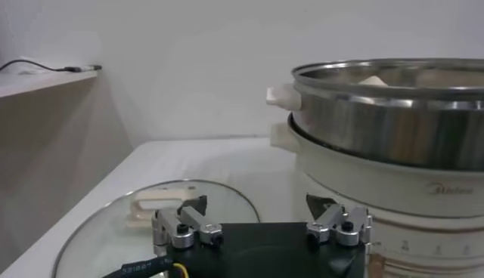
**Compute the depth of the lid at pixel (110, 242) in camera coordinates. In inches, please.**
14.5 in.

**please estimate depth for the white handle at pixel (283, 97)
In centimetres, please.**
32.2 cm.

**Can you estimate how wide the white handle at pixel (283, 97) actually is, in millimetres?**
45 mm.

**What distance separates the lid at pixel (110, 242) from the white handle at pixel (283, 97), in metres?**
0.328 m.

